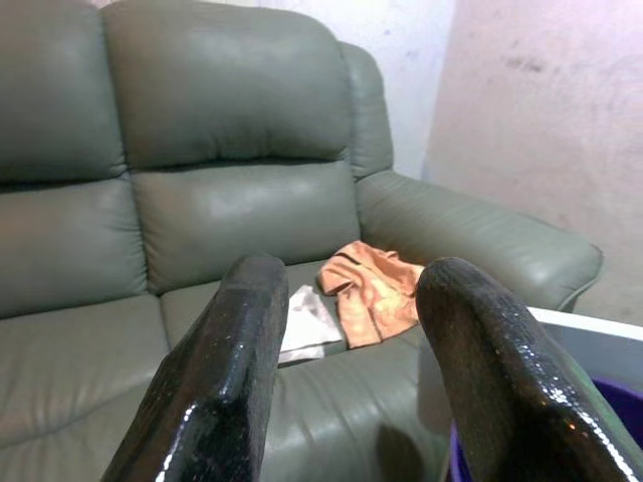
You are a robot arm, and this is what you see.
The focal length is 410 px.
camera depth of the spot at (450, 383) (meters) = 0.086
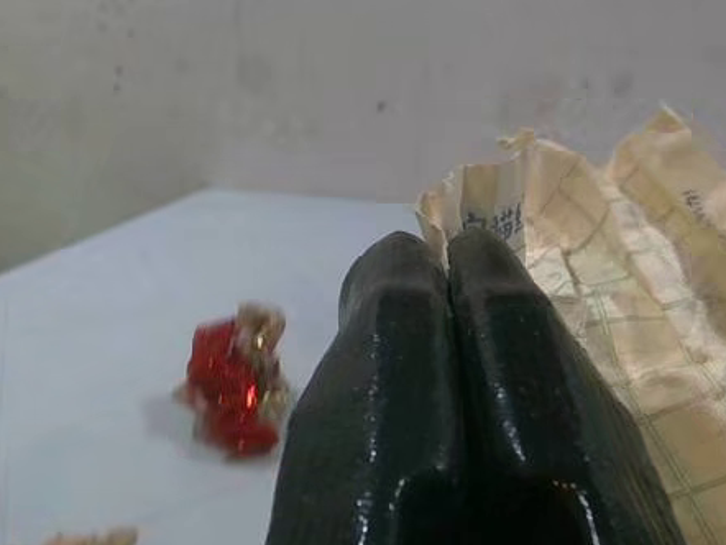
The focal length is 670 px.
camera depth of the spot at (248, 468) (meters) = 0.301
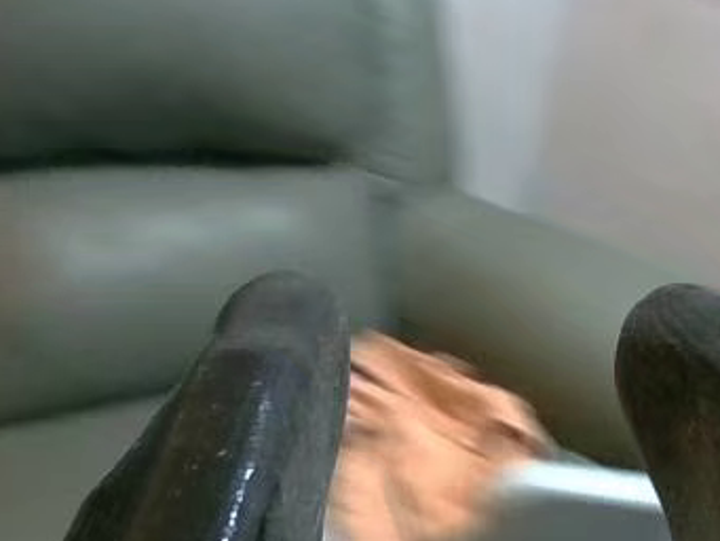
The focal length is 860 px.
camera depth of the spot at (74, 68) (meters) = 0.864
